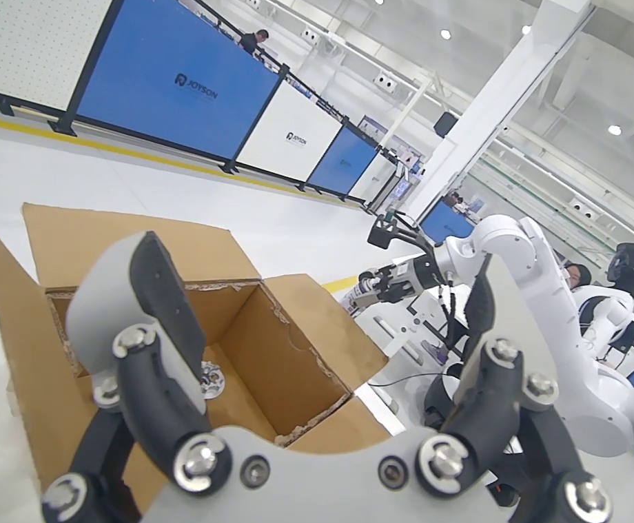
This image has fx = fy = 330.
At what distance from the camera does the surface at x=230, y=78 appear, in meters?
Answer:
2.681 m
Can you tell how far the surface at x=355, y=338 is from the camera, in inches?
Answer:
22.5 in
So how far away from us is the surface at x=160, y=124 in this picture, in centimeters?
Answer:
254.6 cm
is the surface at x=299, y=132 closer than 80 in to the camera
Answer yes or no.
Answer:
no
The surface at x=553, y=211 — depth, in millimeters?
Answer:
8786 mm
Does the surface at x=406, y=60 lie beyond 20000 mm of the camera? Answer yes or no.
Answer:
no
